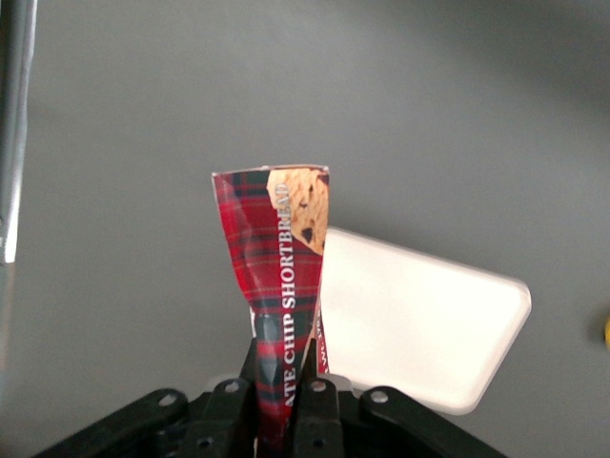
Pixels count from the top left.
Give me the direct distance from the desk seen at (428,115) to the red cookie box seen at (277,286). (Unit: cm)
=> Looks like 47 cm.
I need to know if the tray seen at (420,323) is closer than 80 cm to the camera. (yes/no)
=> yes
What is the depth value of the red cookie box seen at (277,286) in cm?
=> 11 cm.
